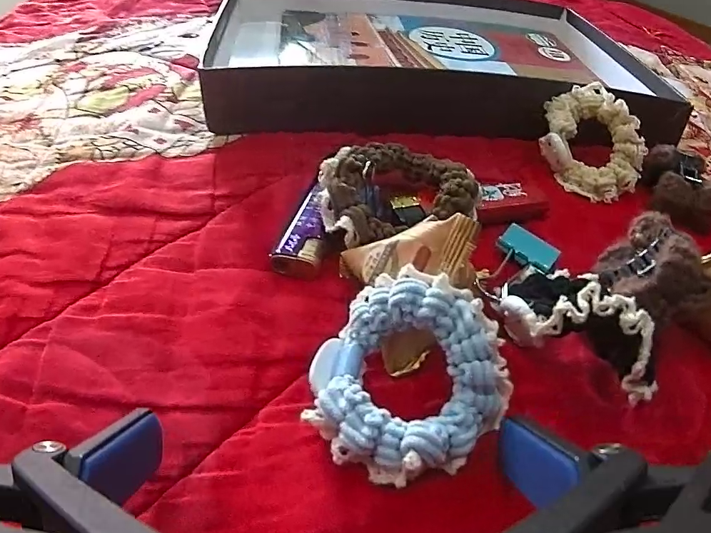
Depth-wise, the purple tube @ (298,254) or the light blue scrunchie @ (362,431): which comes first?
the light blue scrunchie
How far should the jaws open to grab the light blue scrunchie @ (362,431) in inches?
about 2.2 inches
